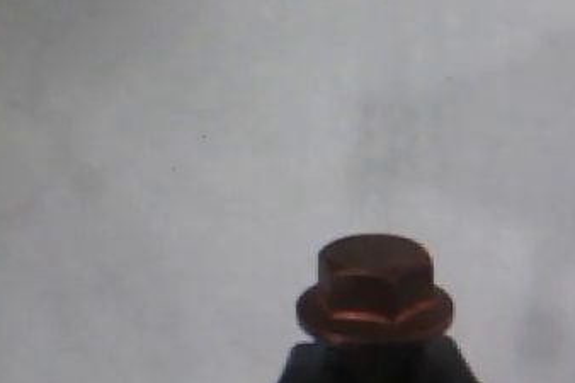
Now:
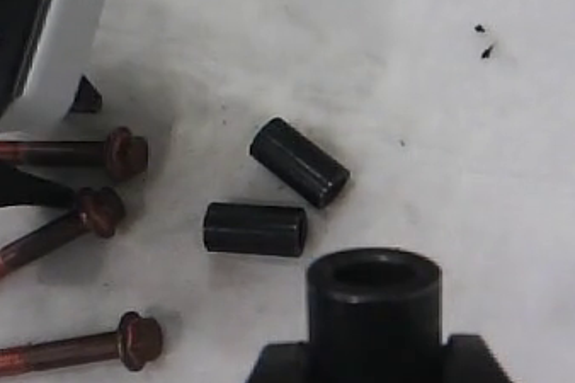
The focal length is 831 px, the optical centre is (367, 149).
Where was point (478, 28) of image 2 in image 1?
out of view
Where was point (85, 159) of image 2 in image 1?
out of view
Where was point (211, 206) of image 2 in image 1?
out of view
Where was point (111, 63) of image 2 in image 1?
out of view
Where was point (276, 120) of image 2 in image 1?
out of view
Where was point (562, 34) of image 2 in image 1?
out of view
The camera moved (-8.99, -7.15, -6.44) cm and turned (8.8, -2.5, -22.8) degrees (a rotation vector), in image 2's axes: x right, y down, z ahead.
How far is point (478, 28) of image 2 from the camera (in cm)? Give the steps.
Match in image 1: out of view, so can't triangulate
Depth by eye ≈ 30.6 cm
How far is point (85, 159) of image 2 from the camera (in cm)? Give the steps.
Match in image 1: out of view, so can't triangulate
Depth by eye ≈ 30.6 cm
